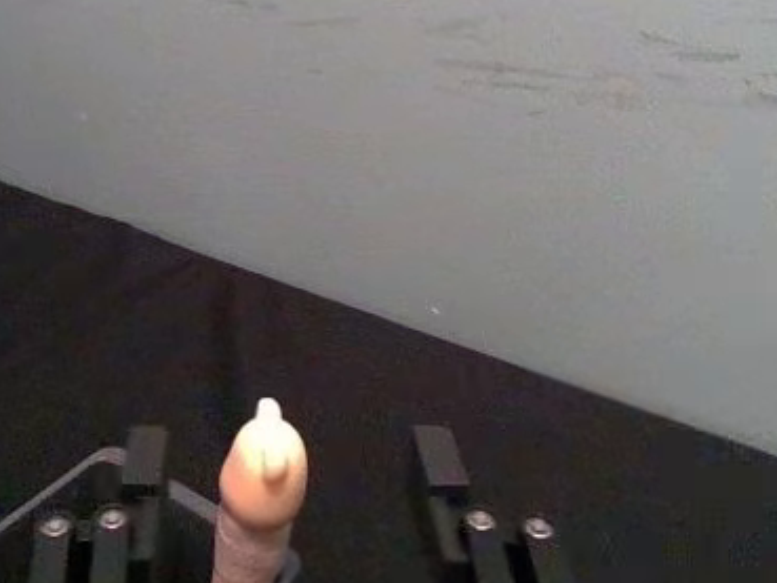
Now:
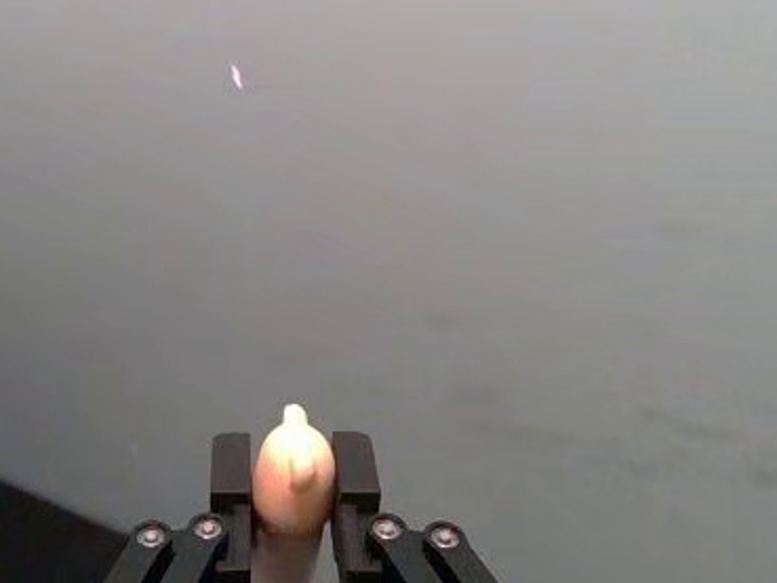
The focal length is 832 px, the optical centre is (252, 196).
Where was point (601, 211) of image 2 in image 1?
out of view
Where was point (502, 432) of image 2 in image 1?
[484, 71]
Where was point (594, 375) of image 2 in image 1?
out of view
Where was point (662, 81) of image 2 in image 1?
out of view
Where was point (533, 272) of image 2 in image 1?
out of view
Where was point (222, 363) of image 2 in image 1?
[182, 12]
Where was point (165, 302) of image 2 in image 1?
out of view
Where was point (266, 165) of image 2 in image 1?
out of view
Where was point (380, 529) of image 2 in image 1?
on the gripper
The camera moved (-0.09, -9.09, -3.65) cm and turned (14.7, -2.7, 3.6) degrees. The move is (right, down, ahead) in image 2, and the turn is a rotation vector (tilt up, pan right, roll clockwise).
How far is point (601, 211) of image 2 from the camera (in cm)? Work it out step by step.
In image 1: out of view, so can't triangulate
Estimated depth: about 38.9 cm
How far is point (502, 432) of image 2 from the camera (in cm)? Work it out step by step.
In image 1: (484, 71)
Lens distortion: small
With the camera's turn undone = (484, 71) rotated by (-14.7, 2.7, -3.6) degrees = (523, 270)
Shift in y = 270 - 432 = -162 px
Pixels from centre = 270 - 196 = 74 px
Depth = (focal length * move down - pixels from centre * move ahead) / shift = (832 * (-9.09) - 74 * (-3.65)) / (-162) = (-7562.88 - (-270.1)) / (-162) = -7292.78 / (-162) = 45.0 cm
